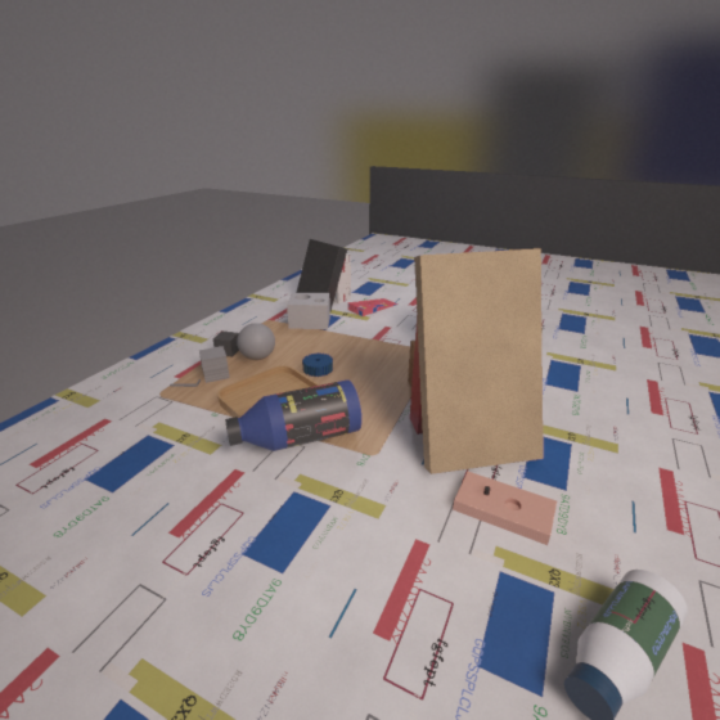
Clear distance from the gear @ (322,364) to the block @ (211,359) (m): 0.105
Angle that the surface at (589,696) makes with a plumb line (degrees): 0
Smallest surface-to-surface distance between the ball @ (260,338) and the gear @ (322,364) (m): 0.052
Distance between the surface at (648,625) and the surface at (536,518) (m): 0.121
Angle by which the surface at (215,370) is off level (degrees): 90
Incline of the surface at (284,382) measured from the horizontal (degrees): 0
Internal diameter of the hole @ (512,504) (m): 0.016
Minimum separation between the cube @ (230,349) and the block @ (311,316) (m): 0.102
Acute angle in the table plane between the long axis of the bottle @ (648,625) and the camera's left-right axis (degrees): 41
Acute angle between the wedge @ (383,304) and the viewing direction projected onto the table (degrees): 49
